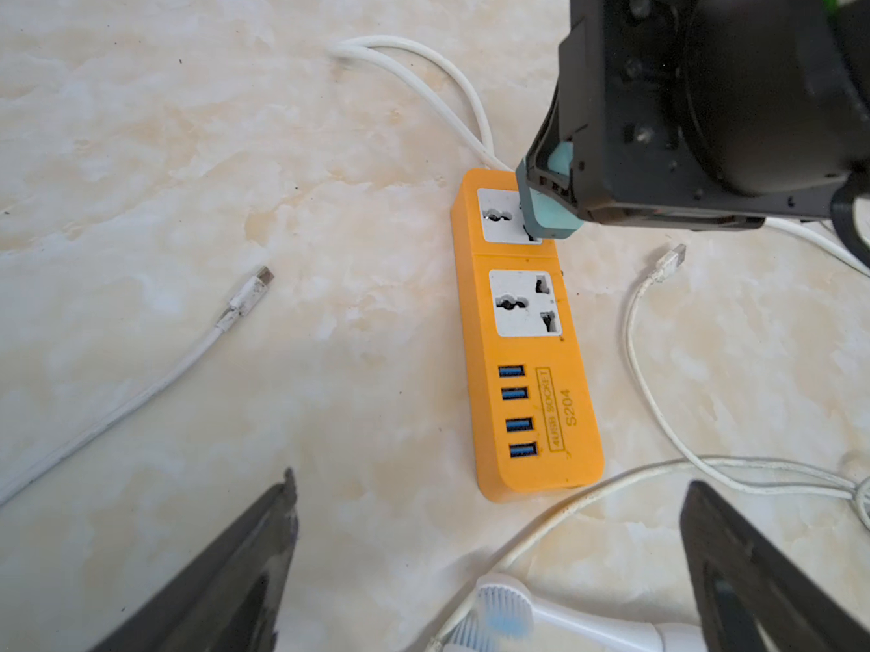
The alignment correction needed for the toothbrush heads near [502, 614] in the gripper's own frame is 0.004 meters to the right and 0.105 meters down.
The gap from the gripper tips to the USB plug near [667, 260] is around 0.233 meters.
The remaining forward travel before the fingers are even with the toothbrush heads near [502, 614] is 0.032 meters.
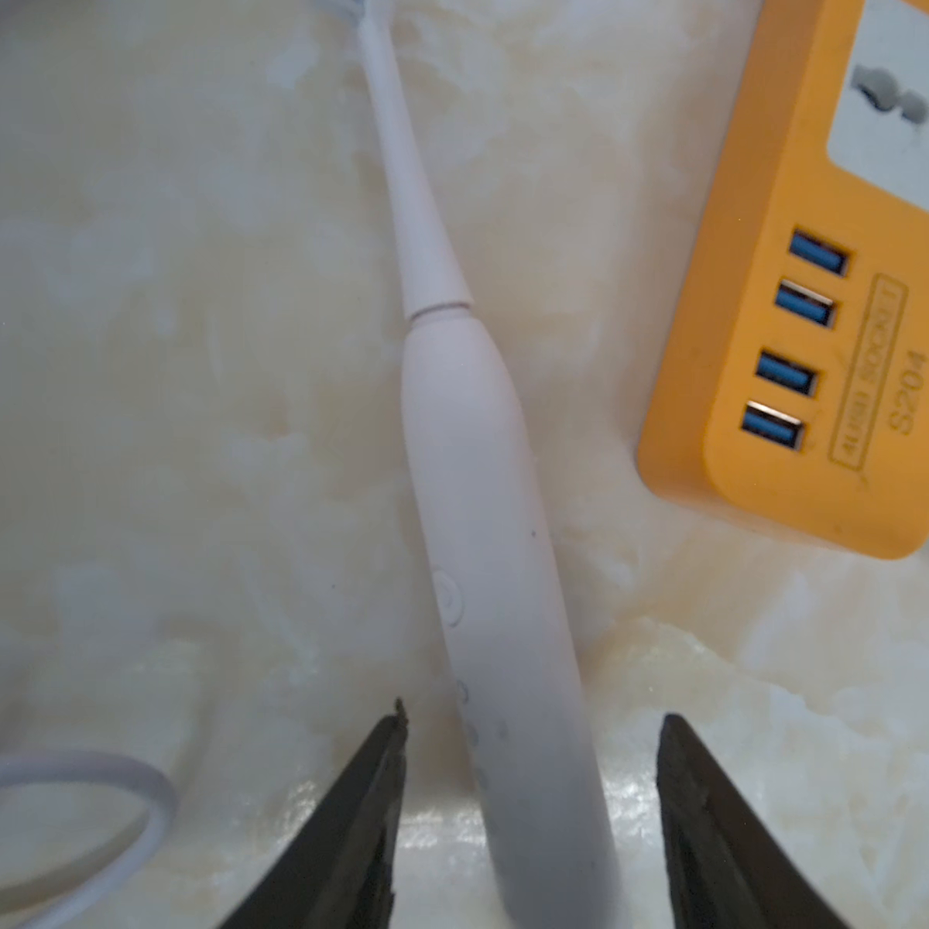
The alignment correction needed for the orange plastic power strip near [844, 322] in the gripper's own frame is 0.054 meters to the right and 0.066 meters up.
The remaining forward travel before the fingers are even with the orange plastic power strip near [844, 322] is 0.029 meters.
